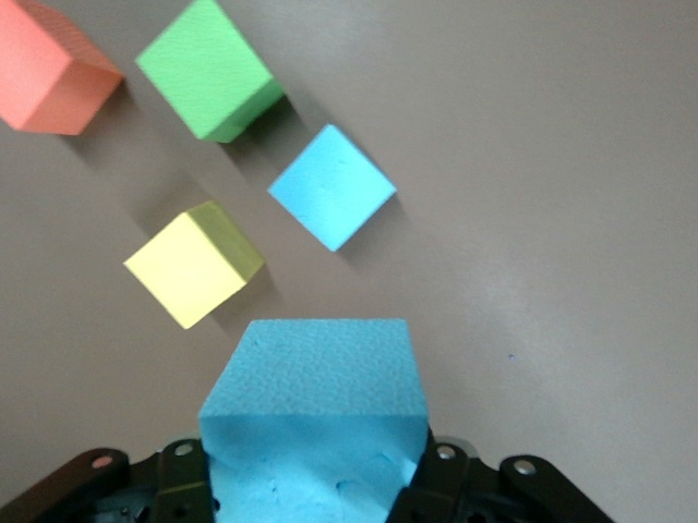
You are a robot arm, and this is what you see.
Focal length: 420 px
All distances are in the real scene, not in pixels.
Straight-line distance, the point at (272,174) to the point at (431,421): 26 cm.
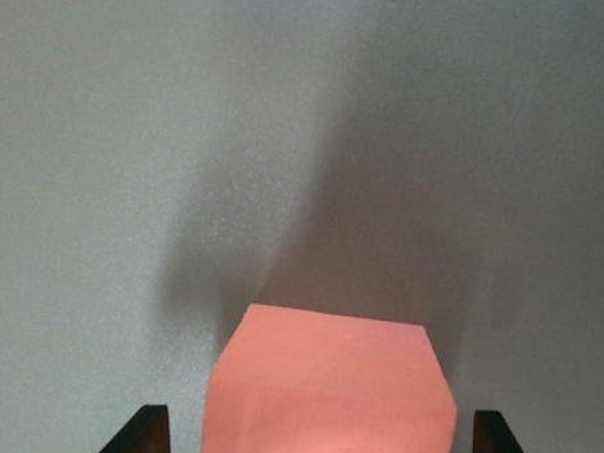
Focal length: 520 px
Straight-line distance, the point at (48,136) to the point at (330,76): 10 cm.
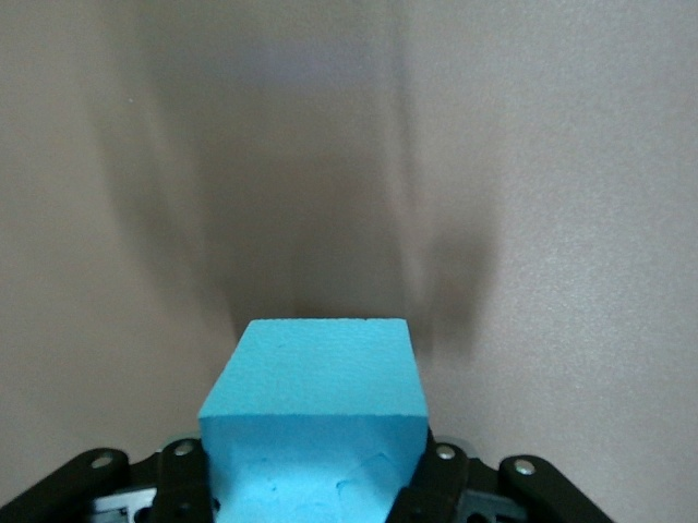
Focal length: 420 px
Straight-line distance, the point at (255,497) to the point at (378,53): 13 cm.
